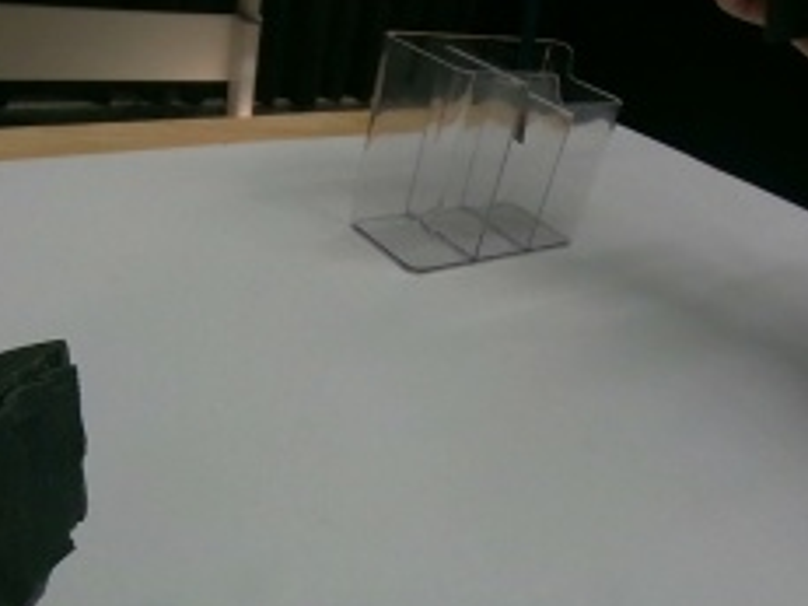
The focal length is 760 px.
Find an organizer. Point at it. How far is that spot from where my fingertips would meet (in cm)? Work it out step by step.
Where the fingertips would meet: pixel (446, 397), depth ≈ 11.4 cm
Organizer: pixel (487, 145), depth ≈ 36.0 cm
Ahead = object depth − fingertip depth = 36.0 − 11.4 = 24.6 cm
Right of the fingertips ≈ 4.1 cm
Down from the fingertips ≈ -10.3 cm
Total distance = √(ahead² + right² + down²) = √(24.6² + 4.1² + (-10.3)²) = 27.0 cm
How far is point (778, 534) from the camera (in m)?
0.271
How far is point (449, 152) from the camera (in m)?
0.355
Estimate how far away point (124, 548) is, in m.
0.211
